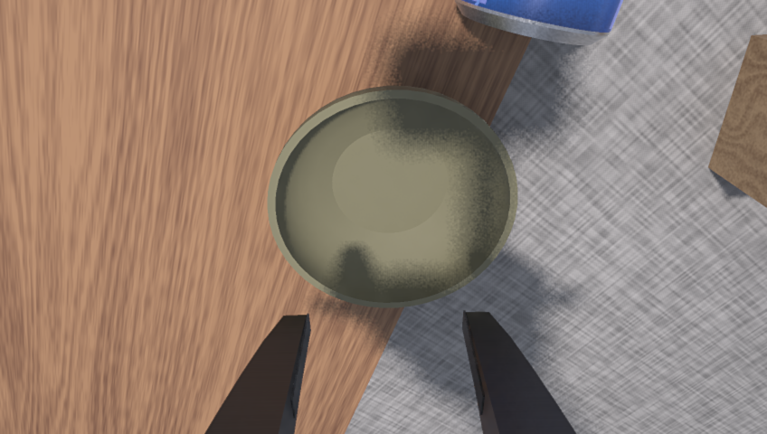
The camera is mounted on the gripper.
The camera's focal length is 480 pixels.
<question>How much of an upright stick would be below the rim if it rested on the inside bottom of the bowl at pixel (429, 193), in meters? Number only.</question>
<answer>0.026</answer>
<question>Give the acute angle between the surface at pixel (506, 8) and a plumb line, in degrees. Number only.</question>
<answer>55</answer>
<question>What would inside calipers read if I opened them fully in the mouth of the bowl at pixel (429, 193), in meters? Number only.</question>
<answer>0.097</answer>
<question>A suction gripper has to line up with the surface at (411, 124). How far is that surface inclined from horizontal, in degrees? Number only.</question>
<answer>25</answer>
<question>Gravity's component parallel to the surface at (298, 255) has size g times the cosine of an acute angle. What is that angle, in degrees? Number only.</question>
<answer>8</answer>
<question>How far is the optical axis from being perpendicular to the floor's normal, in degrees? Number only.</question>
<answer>59</answer>
